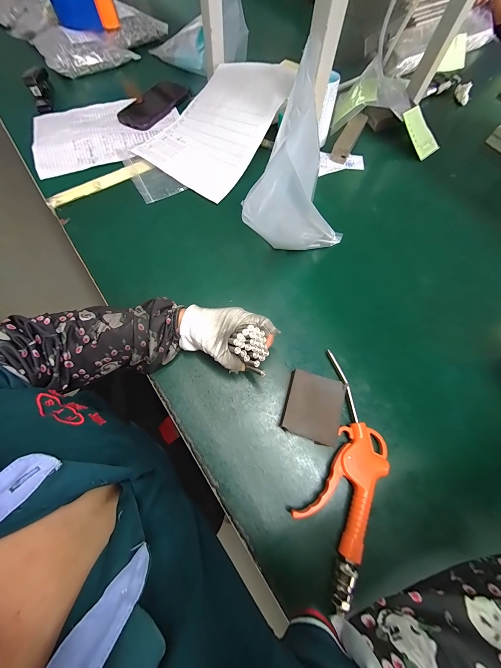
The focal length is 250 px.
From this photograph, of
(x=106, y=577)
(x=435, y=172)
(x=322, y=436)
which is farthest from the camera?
(x=435, y=172)

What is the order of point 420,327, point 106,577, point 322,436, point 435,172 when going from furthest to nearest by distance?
1. point 435,172
2. point 420,327
3. point 322,436
4. point 106,577

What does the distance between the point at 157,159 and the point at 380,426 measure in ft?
1.97

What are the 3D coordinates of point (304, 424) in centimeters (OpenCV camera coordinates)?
(6.6, 10.9, 30.6)

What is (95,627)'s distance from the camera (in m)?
0.13

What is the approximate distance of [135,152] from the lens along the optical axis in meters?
0.49

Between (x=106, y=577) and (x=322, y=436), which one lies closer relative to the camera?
(x=106, y=577)

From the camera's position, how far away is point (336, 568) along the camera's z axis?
10.51 inches

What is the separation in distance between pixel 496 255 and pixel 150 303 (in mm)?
602

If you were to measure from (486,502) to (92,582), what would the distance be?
1.420ft

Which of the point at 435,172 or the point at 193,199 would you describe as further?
the point at 435,172

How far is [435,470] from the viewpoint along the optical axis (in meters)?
0.33

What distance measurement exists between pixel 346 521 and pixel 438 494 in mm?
127

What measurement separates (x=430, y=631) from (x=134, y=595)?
0.581ft

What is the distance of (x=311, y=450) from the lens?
322 millimetres

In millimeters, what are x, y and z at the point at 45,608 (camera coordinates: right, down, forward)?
(-108, 144, 133)

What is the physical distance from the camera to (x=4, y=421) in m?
0.19

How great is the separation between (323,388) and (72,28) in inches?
40.23

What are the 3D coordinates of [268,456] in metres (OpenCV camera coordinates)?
(0.023, 0.153, 0.316)

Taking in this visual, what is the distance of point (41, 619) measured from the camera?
12.9 cm

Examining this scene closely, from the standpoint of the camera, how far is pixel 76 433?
0.22 metres

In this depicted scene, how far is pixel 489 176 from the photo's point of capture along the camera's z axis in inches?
21.29

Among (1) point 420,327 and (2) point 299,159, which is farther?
(1) point 420,327
